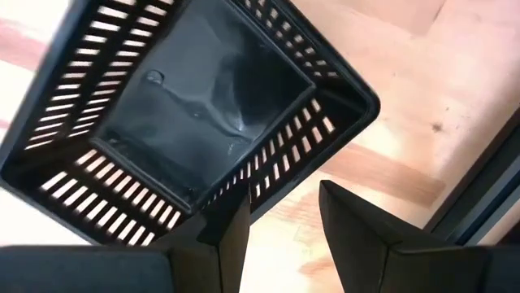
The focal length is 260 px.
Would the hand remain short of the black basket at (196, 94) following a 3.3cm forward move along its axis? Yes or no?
yes
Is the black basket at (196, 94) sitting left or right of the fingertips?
left
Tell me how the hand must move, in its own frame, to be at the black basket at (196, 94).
left: 5.3cm; up: 3.0cm; forward: 7.6cm
